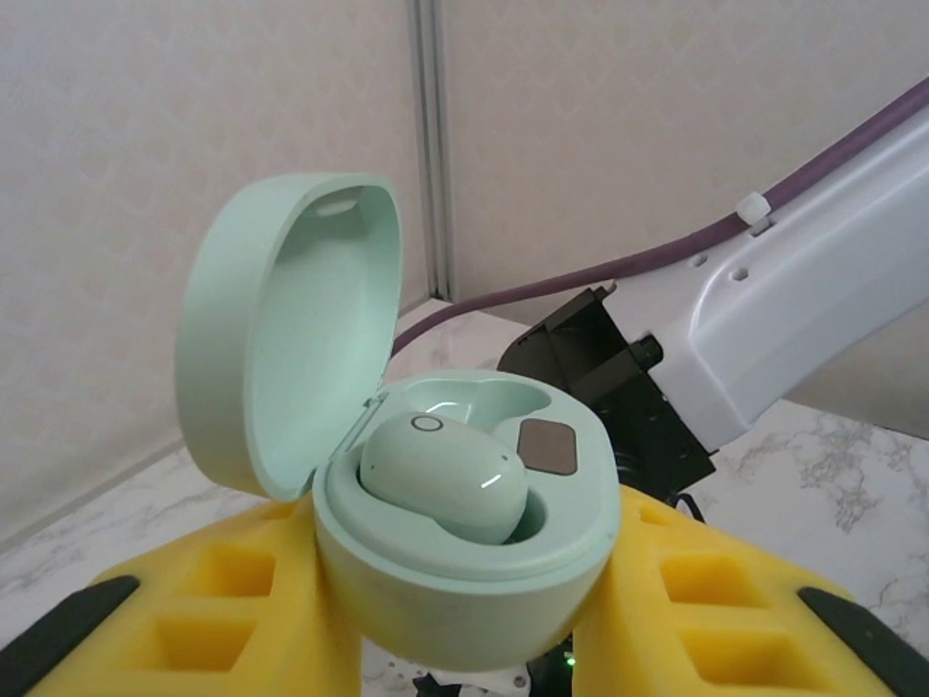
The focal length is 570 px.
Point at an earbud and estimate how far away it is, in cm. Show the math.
Location: (430, 465)
Edge pixels: (370, 436), (524, 509)
Size in pixels = √((524 - 370)² + (509 - 436)²) = 170 px
True size ≈ 2.1 cm
Distance from the camera = focal length · true size / size in pixels = 570 · 2.1 / 170 = 7.0 cm
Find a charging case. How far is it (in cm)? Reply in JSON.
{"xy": [292, 301], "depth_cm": 8.2}
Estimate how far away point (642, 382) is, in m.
0.184
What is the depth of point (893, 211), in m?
0.170
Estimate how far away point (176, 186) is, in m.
0.570
